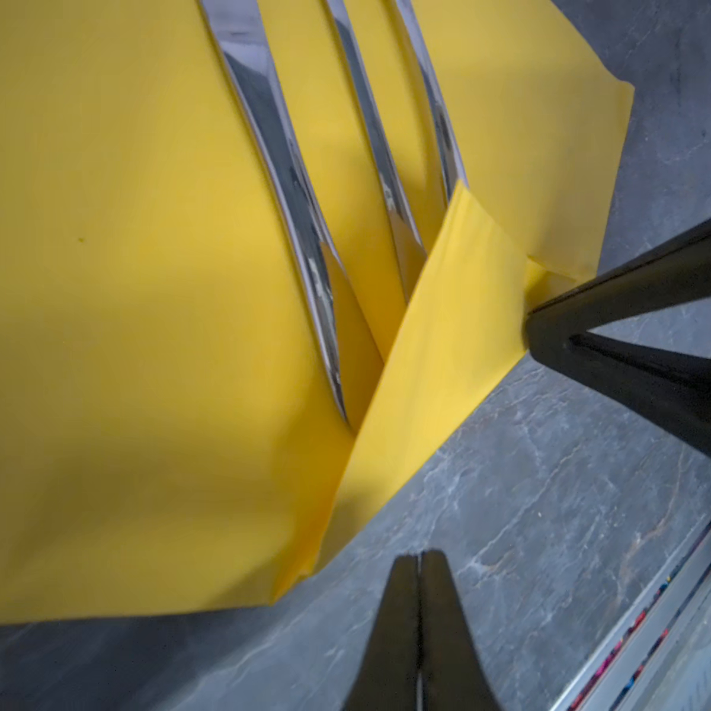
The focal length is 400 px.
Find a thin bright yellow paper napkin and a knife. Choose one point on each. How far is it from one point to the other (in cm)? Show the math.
Thin bright yellow paper napkin: at (93, 440), depth ≈ 8.3 cm
Knife: at (351, 356), depth ≈ 11.2 cm
Gap in the image plane ≈ 5.1 cm
Depth gap = 11.2 - 8.3 = 2.9 cm
Straight-line distance = sqrt(gap in the image plane^2 + depth gap^2) = sqrt(5.1^2 + 2.9^2) = 5.9 cm
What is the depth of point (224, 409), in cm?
9.6
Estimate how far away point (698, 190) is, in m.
0.224
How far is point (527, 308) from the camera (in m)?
0.147
